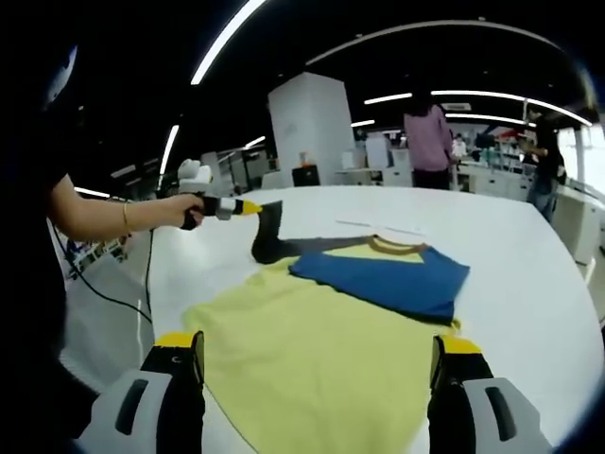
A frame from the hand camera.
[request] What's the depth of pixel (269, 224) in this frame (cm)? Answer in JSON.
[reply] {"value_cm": 45.0}
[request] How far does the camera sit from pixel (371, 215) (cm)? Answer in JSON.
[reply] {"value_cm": 63.3}
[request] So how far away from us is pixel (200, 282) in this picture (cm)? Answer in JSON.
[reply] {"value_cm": 40.5}
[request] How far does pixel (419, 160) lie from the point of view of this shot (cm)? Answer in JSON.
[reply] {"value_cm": 161.7}
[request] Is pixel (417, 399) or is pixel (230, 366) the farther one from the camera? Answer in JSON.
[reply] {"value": "pixel (230, 366)"}
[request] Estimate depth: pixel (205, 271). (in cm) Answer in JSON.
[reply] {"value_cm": 45.3}
